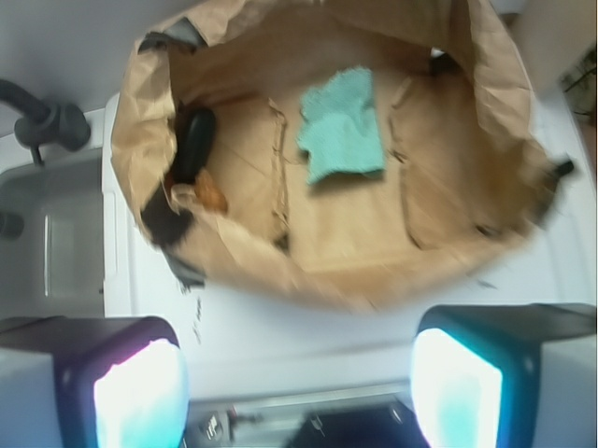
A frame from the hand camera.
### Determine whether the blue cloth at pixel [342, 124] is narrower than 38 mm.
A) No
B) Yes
A) No

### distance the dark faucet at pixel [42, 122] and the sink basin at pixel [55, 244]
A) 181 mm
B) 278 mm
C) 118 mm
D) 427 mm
C) 118 mm

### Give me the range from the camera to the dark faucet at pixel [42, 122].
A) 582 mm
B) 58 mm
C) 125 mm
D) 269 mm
D) 269 mm

